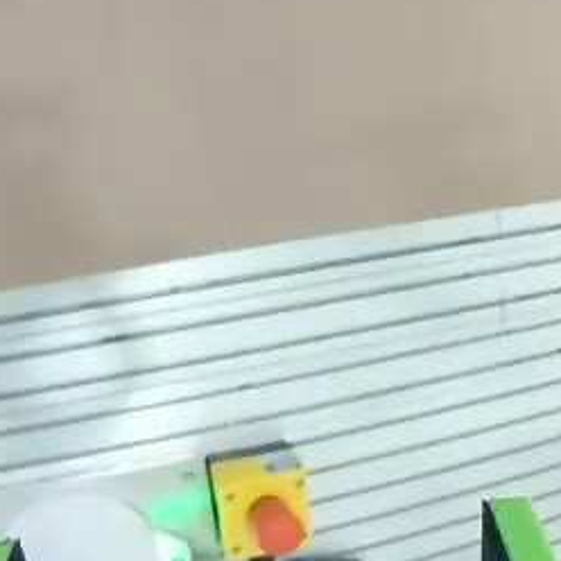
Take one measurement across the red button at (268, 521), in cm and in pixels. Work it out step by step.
Real size ≈ 4.9 cm
Opposite edges: (253, 503), (294, 551)
Size in the image = √((294 - 253)² + (551 - 503)²) = 63 px
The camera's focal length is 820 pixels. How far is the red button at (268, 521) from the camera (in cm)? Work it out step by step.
Depth = focal length · real size / size in the image = 820 · 4.9 / 63 = 63.8 cm
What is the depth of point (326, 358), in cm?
69.1
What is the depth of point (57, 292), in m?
0.626
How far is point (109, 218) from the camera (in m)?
0.485
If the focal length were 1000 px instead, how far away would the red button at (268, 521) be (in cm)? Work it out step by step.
Depth = focal length · real size / size in the image = 1000 · 4.9 / 63 = 77.8 cm
